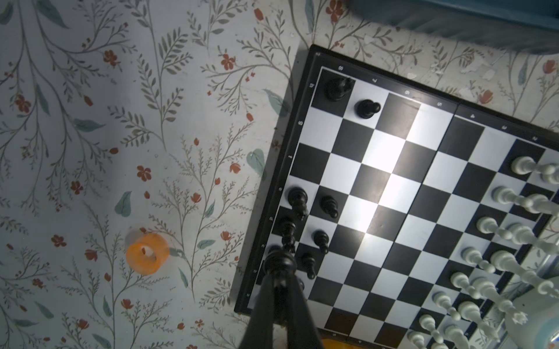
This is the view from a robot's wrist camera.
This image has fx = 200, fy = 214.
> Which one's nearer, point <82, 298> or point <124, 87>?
point <124, 87>
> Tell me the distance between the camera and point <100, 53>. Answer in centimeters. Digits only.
18.8
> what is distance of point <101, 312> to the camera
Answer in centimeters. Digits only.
26.0
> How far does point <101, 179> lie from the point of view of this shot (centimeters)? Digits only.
21.7
